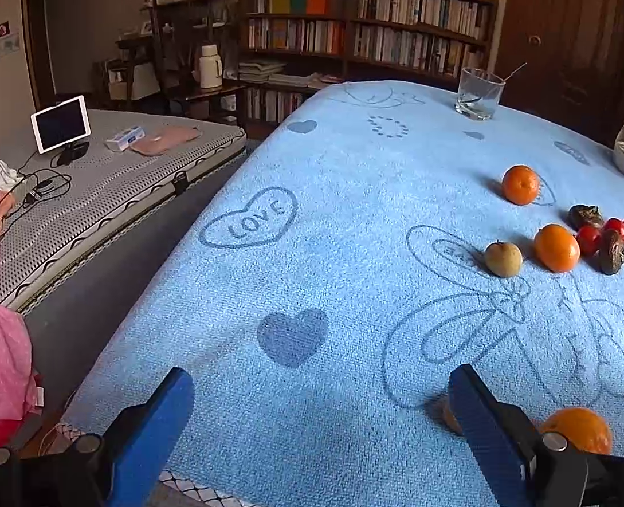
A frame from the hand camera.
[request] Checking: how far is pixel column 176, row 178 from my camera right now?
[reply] about 41.8 in
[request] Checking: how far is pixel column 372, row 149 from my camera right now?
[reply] about 13.8 in
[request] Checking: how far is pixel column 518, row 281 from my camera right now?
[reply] about 8.9 in
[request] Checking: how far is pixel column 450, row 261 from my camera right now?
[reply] about 9.2 in
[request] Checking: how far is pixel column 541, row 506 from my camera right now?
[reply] about 1.7 in
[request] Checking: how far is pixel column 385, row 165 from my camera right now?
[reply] about 13.0 in
